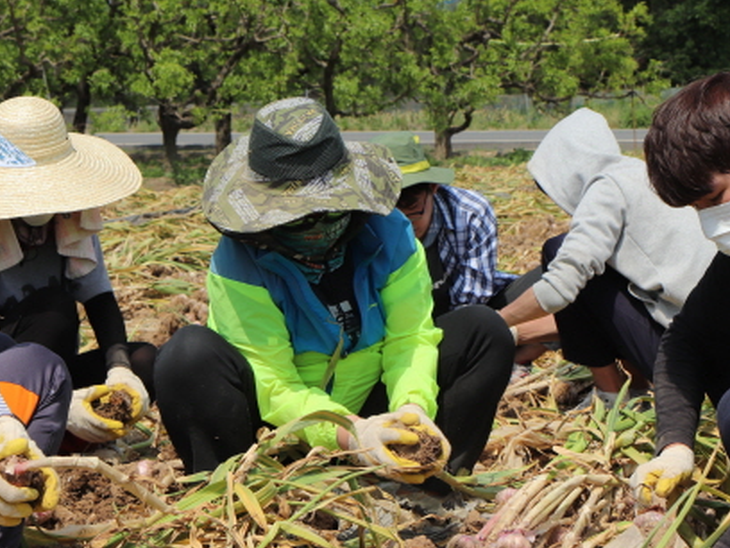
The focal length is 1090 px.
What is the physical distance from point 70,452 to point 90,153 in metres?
0.91

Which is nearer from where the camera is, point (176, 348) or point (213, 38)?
point (176, 348)

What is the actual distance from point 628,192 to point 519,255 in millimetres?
2326

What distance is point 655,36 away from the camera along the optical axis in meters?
29.9

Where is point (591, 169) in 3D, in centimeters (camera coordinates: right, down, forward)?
(65, -30, 315)

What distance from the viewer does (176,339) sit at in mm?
2438

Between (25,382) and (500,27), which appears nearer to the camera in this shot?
(25,382)

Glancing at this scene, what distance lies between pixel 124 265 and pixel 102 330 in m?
2.05

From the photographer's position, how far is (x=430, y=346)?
252cm

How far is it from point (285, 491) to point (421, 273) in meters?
0.66

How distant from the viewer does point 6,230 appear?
117 inches

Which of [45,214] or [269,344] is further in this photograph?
[45,214]

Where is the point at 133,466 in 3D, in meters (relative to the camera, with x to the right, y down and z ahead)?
(-0.59, 0.49, 2.76)

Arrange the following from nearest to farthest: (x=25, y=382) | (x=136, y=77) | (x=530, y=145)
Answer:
(x=25, y=382) < (x=136, y=77) < (x=530, y=145)

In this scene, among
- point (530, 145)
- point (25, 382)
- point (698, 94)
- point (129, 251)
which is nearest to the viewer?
point (698, 94)

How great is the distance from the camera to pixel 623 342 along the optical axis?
117 inches

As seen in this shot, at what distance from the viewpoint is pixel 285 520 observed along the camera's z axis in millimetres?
2040

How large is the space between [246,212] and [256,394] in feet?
1.51

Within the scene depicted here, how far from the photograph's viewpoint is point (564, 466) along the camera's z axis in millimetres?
2457

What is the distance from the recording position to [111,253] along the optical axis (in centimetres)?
555

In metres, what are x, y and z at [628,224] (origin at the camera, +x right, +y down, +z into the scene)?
(0.71, -0.13, 2.97)

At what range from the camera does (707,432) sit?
8.64 ft

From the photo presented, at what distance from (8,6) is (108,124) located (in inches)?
62.0
